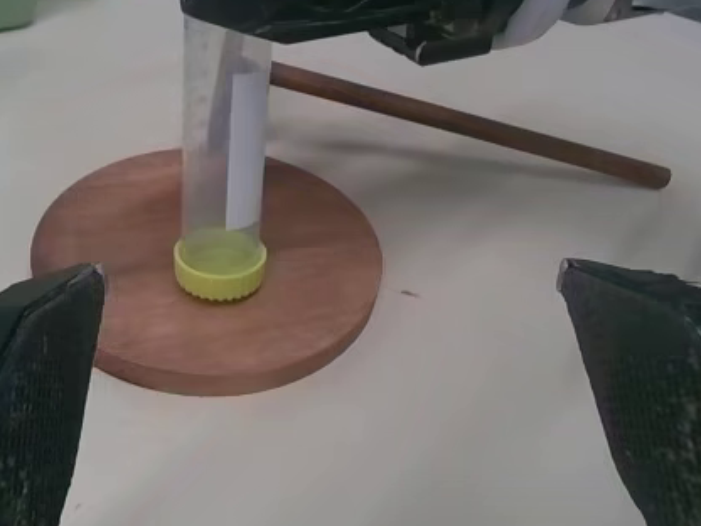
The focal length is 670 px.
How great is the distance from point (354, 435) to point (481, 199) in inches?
6.26

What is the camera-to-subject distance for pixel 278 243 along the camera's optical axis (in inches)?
10.64

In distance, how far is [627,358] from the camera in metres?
0.089

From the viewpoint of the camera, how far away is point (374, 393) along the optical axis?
23.4 cm

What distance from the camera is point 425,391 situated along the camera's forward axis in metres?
0.239

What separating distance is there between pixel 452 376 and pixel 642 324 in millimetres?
164

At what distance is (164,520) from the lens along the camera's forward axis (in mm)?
185

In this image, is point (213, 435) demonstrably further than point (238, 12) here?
Yes

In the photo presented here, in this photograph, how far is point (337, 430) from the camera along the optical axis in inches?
8.65

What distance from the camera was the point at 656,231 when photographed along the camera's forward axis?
0.340m

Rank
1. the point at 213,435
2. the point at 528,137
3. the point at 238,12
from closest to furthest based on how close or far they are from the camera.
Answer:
the point at 238,12, the point at 213,435, the point at 528,137

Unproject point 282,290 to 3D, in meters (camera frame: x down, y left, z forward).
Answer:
(0.010, 0.026, 0.250)

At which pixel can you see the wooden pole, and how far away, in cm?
[465,128], 34.1 cm

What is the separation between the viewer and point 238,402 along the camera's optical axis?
22.2 centimetres

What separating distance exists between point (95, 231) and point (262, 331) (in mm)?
83

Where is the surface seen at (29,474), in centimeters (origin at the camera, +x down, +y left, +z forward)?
(2.3, 3.5, 7.0)

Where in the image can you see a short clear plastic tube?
(219, 139)

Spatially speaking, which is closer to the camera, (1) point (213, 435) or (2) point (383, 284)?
(1) point (213, 435)

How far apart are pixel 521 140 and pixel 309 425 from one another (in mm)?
200
